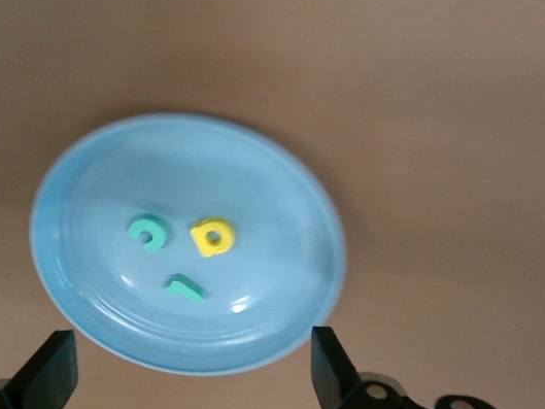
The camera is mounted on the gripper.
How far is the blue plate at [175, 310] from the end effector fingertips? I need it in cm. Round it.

14 centimetres

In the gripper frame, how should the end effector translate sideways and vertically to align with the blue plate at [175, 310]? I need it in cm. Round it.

2 centimetres left; 4 centimetres down

